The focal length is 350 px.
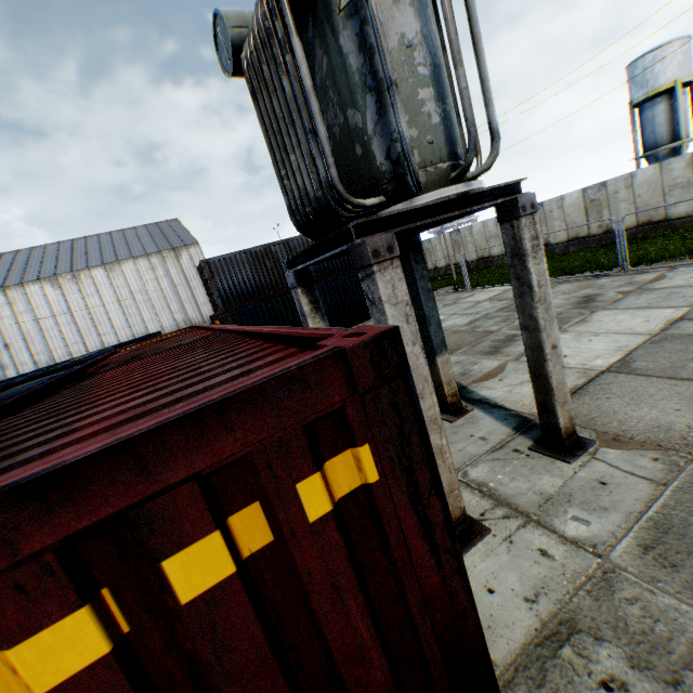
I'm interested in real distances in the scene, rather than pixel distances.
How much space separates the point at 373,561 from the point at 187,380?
1552 mm

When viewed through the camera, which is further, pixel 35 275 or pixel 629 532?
pixel 35 275

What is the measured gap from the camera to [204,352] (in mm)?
3564

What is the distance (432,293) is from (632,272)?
450 inches

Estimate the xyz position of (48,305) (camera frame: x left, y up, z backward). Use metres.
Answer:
(30.13, 4.10, -35.00)

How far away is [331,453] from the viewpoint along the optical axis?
1.29 metres

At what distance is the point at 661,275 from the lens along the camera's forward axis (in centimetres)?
1144

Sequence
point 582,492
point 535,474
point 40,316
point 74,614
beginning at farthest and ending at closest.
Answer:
point 40,316
point 535,474
point 582,492
point 74,614

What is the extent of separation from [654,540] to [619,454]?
1403mm

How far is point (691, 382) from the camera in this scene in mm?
5457

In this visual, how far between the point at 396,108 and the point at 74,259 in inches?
1896

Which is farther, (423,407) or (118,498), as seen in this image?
(423,407)

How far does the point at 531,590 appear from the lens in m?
3.20

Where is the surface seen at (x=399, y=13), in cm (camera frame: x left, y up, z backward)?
(-50, 317, -329)

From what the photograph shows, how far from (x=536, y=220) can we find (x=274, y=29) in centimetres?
359

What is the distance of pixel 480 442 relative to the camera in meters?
5.64

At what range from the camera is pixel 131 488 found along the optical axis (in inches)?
38.7

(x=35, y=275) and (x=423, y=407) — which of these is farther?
(x=35, y=275)

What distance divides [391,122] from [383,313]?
197cm

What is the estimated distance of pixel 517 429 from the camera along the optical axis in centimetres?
567

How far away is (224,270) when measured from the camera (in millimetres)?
19188

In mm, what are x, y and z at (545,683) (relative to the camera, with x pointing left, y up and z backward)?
(-1462, -2481, -2549)

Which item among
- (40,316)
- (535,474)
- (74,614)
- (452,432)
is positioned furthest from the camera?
(40,316)
